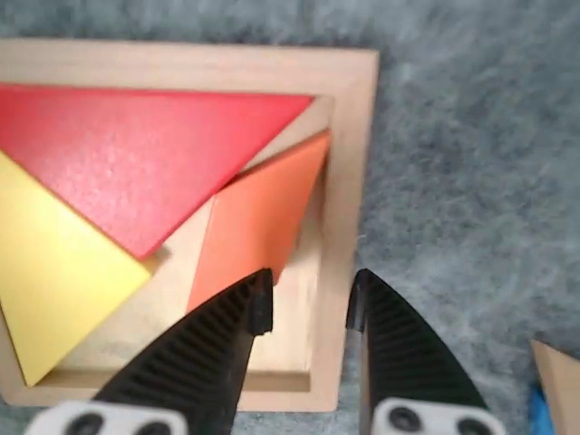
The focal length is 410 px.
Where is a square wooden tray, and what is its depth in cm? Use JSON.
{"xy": [293, 375], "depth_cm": 15.2}
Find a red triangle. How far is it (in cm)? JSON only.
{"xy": [133, 158], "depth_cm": 11.4}
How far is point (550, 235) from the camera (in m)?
0.128
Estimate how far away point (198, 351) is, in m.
0.090
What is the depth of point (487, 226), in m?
0.127
